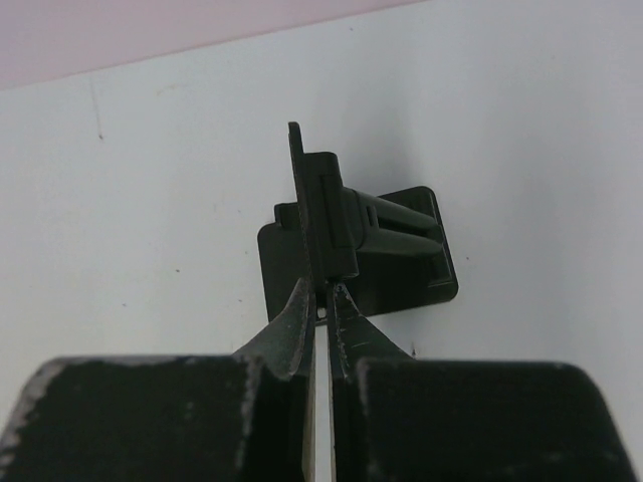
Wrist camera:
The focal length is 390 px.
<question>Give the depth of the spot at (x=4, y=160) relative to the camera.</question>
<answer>34.2 centimeters</answer>
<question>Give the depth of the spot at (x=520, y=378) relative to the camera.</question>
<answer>3.3 centimeters</answer>
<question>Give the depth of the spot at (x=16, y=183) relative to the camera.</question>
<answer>33.3 centimeters</answer>
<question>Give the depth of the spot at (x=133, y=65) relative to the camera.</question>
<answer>32.6 centimeters</answer>
